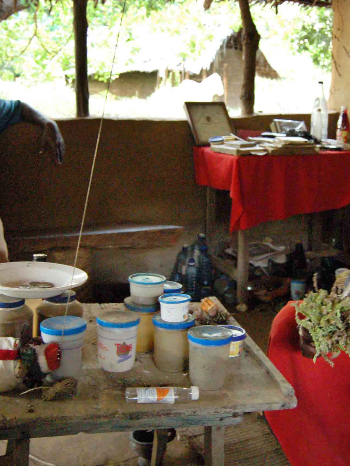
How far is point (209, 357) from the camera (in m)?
1.121
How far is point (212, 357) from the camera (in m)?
1.121
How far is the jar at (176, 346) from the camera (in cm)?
124.3
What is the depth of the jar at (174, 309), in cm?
123.3
